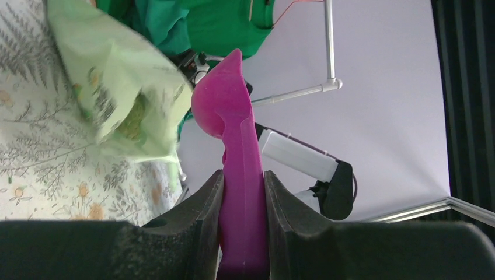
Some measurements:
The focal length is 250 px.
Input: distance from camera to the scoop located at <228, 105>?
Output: Around 7.2 in.
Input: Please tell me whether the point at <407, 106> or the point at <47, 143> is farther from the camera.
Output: The point at <407, 106>.
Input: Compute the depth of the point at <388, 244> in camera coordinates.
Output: Around 1.3 in.
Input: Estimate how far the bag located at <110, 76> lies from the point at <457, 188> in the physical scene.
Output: Around 52.7 in.
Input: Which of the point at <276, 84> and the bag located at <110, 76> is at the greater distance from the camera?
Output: The point at <276, 84>.
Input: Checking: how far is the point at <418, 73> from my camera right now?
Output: Around 34.4 in.
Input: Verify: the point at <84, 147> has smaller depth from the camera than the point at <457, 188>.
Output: Yes.
